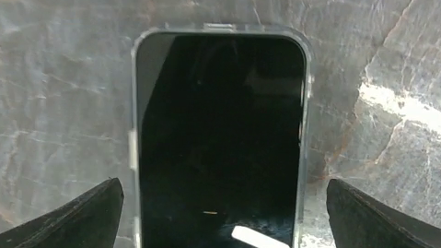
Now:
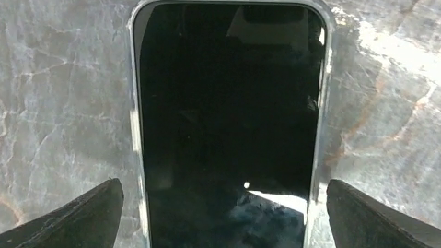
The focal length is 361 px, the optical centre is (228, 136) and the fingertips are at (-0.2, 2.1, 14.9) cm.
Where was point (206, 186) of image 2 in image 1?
[196, 205]
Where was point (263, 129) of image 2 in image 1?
[250, 150]
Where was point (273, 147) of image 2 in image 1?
[260, 167]
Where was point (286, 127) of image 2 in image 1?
[271, 149]
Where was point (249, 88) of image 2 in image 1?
[238, 112]
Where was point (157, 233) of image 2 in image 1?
out of view
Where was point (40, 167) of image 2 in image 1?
[44, 185]
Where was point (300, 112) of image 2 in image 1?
[284, 135]
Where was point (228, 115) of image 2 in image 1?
[218, 137]
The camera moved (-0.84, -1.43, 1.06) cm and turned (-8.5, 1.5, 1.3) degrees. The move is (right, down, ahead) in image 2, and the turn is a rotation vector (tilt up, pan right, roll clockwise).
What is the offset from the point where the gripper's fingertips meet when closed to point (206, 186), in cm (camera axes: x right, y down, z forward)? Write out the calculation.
Same point in image 1: (196, 205)
Lens distortion: small
With the camera's turn undone = (196, 205) rotated by (8.5, -1.5, -1.3) degrees = (188, 152)
Parallax in y = 152 - 186 = -34 px
Pixels from centre = 152 - 136 = 16 px
Depth = (focal length * move down - pixels from centre * move ahead) / parallax = (361 * (-1.43) - 16 * 1.06) / (-34) = (-516.23 - 16.96) / (-34) = -533.19 / (-34) = 15.7 cm
Right of the camera = (x - centre x) * depth / focal length = (206 - 228) * 15.7 / 361 = -1.0 cm
Down from the camera = (y - centre y) * depth / focal length = (186 - 136) * 15.7 / 361 = 2.2 cm
Offset = (right, down, depth) - fingertips = (-1.0, 2.2, 15.7) - (-0.2, 2.1, 14.9) = (-0.8, 0.1, 0.8) cm
If I closed now, would that point be between the fingertips? yes
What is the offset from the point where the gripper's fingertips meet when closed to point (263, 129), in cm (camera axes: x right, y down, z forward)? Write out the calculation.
Same point in image 1: (250, 150)
Lens distortion: small
With the camera's turn undone = (250, 150) rotated by (8.5, -1.5, -1.3) degrees = (240, 96)
Parallax in y = 96 - 129 = -33 px
Pixels from centre = 96 - 136 = -40 px
Depth = (focal length * move down - pixels from centre * move ahead) / parallax = (361 * (-1.43) - (-40) * 1.06) / (-33) = (-516.23 - (-42.4)) / (-33) = -473.83 / (-33) = 14.4 cm
Right of the camera = (x - centre x) * depth / focal length = (263 - 228) * 14.4 / 361 = 1.4 cm
Down from the camera = (y - centre y) * depth / focal length = (129 - 136) * 14.4 / 361 = -0.3 cm
Offset = (right, down, depth) - fingertips = (1.4, -0.3, 14.4) - (-0.2, 2.1, 14.9) = (1.6, -2.4, -0.5) cm
If I closed now, would that point be between the fingertips? no
